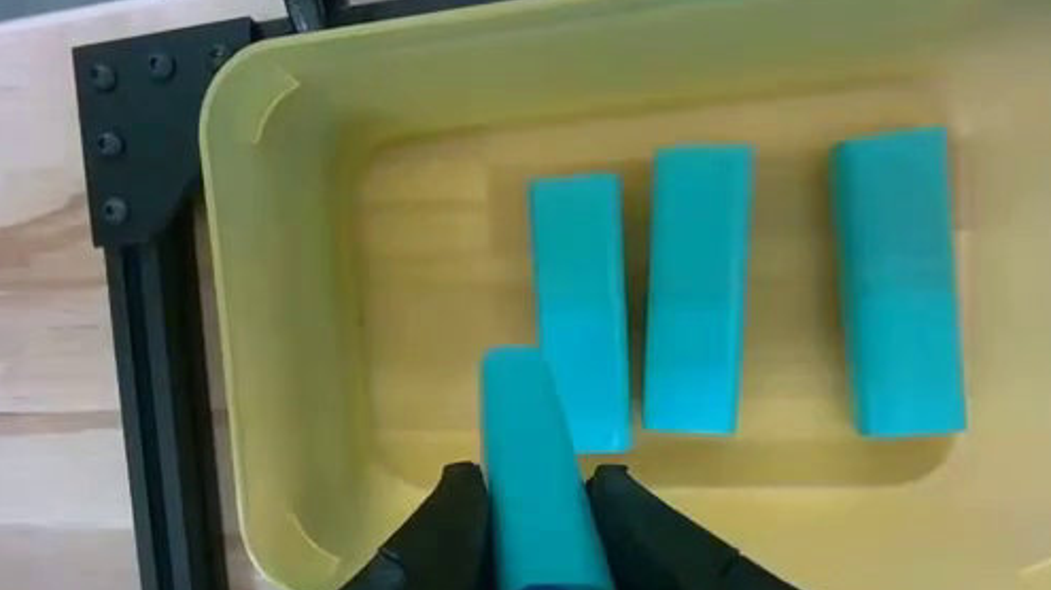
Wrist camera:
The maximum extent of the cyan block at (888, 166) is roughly 75 mm.
